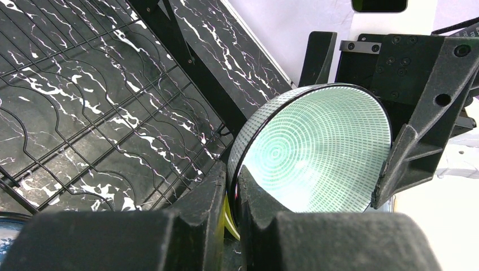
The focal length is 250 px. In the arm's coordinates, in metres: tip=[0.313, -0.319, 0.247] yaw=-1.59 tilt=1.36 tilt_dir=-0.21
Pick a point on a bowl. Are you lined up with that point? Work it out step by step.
Bowl: pixel (317, 152)
Going straight down, the gripper lands at: (113, 206)
Offset right in the image ≈ 0.057 m
Offset up in the image ≈ 0.016 m
Image right, in the arm's axes = (cos(yaw), sin(yaw)) = (cos(-1.59), sin(-1.59)) = (-0.019, -1.000)
Image up, in the arm's axes = (-sin(yaw), cos(yaw)) = (1.000, -0.019)
Move = offset right × image right + offset up × image up = 0.057 × (-0.019, -1.000) + 0.016 × (1.000, -0.019) = (0.015, -0.057) m
Target = tip + move = (0.313, -0.319) + (0.015, -0.057) = (0.328, -0.376) m
Length of the move = √(0.015² + (-0.057)²) = 0.059 m
Lined up (within 0.02 m)? 0.059 ≥ 0.02, so no
